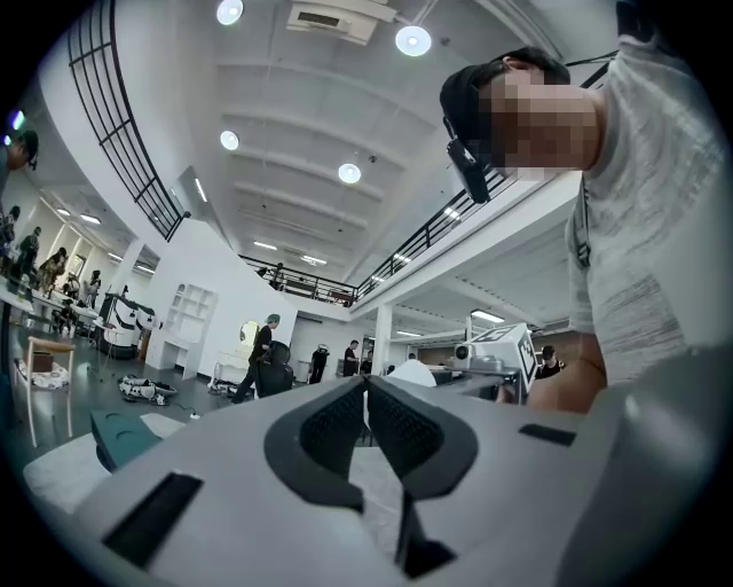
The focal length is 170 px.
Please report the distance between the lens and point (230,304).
128.0 in
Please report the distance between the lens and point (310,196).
209.9 in
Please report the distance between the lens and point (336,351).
225.3 in
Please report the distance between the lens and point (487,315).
127.1 in
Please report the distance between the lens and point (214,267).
127.7 in
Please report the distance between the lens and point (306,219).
244.8 in
